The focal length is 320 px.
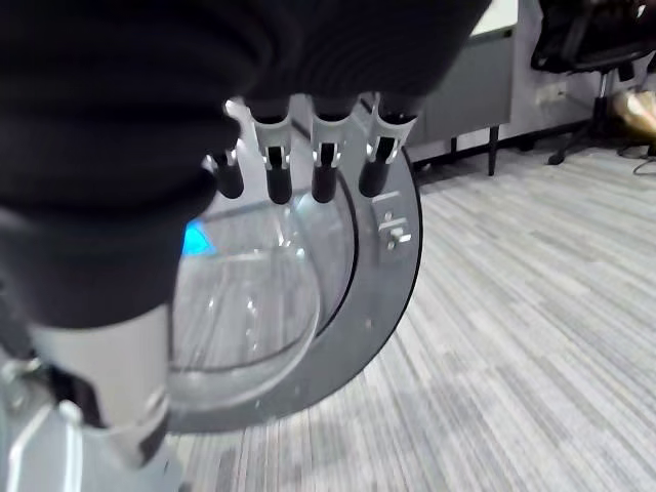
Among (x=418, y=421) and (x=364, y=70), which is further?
(x=418, y=421)

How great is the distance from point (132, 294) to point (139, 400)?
4.1 cm

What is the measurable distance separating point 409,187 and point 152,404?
0.24m

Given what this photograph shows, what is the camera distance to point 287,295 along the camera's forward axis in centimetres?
31.0

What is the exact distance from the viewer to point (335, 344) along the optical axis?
32.9cm

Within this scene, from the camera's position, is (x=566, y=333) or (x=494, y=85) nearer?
(x=566, y=333)

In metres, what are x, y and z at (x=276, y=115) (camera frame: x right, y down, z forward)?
(-0.018, -0.060, 0.129)

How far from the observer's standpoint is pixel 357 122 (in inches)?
8.68

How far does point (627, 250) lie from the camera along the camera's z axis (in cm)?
86.5

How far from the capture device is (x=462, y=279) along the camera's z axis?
3.021ft

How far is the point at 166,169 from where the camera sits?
62mm

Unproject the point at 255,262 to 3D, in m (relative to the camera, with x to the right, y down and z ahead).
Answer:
(-0.062, -0.002, 0.301)

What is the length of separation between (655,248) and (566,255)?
21.2 cm

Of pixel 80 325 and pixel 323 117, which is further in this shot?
pixel 323 117

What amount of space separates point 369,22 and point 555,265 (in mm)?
1032

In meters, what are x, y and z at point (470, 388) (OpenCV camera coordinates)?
(0.283, 0.236, 0.609)

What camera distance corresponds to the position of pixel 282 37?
0.06 m

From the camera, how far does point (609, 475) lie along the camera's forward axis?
0.44 m

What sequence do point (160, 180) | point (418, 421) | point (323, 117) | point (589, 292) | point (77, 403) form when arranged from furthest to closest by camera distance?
point (589, 292), point (418, 421), point (323, 117), point (77, 403), point (160, 180)

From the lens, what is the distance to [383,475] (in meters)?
0.51

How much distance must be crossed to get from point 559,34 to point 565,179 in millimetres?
1309

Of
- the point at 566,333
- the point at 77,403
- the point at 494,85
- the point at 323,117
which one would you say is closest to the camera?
the point at 77,403

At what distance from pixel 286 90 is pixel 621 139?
2.35m
